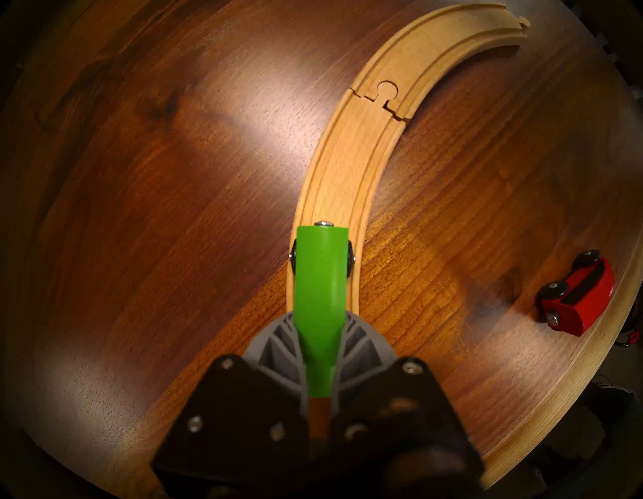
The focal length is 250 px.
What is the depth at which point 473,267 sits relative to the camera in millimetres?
145

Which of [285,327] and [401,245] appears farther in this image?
[401,245]

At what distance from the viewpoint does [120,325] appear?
147 mm

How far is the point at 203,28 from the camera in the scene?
0.469 ft

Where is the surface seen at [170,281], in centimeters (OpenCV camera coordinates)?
(-9.5, 1.9, 14.6)

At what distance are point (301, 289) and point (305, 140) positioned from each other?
0.300 ft

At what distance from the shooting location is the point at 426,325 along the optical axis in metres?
0.146

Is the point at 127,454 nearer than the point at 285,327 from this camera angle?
No

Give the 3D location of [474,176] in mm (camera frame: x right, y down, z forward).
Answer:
(97, -46, 144)

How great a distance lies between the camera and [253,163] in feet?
0.474

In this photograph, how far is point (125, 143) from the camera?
0.145 m

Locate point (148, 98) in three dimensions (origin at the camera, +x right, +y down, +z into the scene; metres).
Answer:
(-0.120, -0.106, 0.144)

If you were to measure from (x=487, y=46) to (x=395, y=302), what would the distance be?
18.9 centimetres

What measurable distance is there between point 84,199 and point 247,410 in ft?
0.626

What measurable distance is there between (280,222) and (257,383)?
3.69 inches

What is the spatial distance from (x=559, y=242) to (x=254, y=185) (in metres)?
0.210

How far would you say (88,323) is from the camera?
0.483 feet

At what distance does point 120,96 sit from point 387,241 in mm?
215

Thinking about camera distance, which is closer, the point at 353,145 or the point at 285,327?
the point at 285,327

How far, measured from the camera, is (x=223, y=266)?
14.6 cm

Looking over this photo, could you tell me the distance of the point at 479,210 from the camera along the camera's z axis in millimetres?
144
